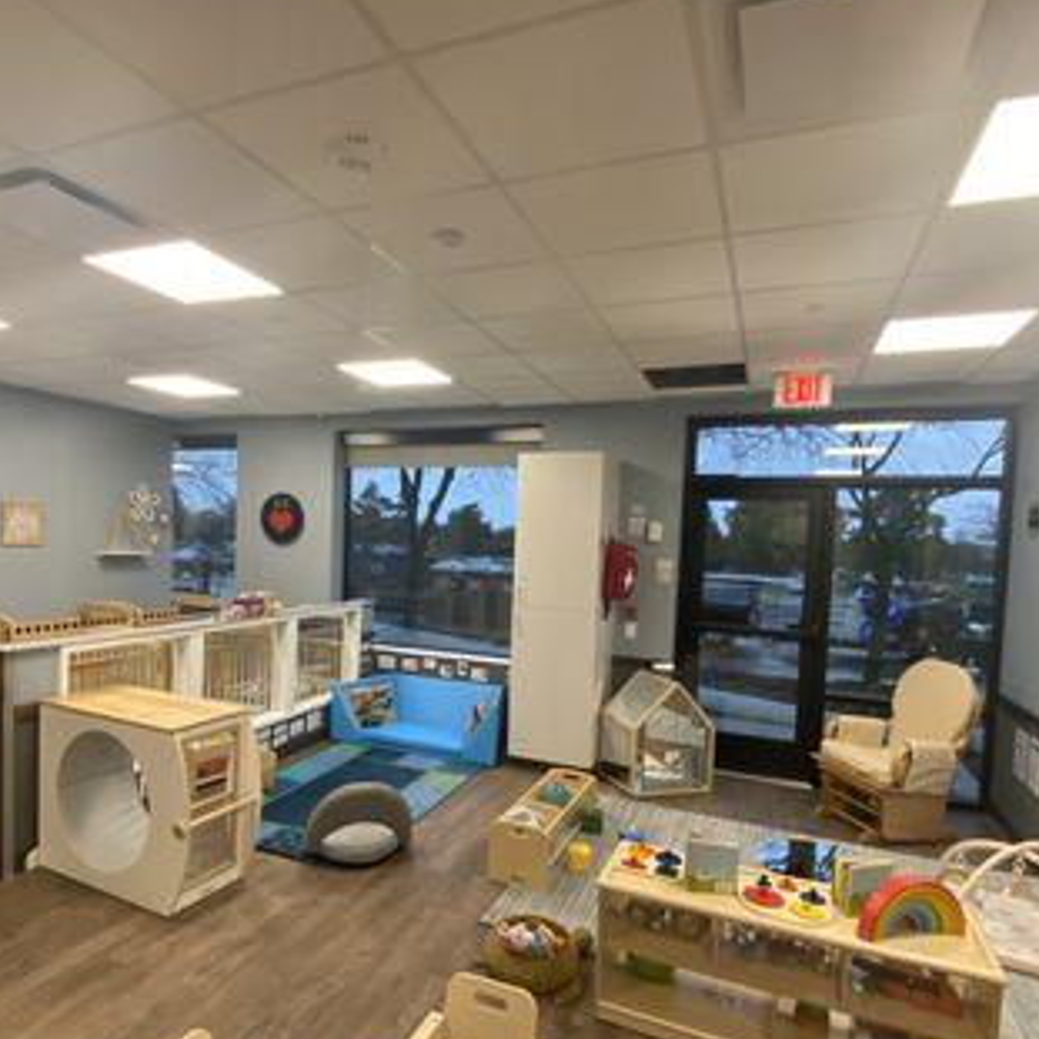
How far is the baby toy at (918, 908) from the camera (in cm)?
229.9
